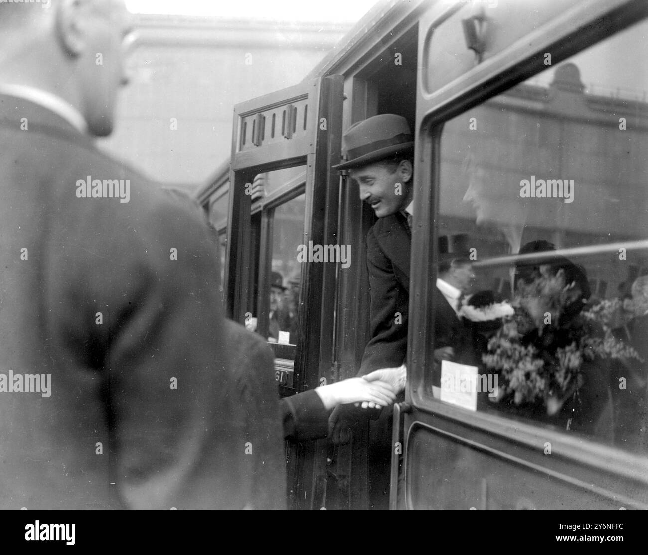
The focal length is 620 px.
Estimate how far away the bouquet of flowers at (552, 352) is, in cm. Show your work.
Opposite edges: (482, 357), (640, 357)
Physical size ~ 35.4 cm
Size in pixels = 640 - 482 = 158 px
Depth = focal length * physical size / size in pixels = 620 * 35.4 / 158 = 138.9 cm
